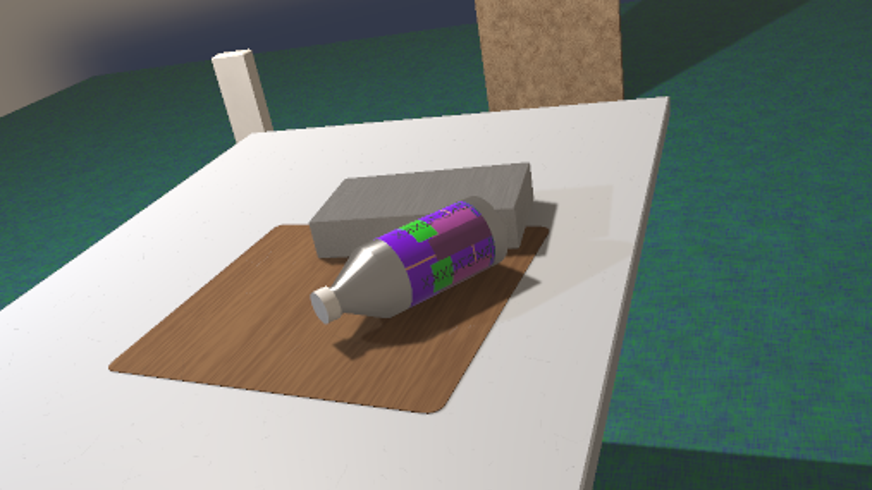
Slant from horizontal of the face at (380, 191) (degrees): 0
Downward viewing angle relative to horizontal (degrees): 25
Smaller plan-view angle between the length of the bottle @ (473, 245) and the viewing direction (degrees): 58
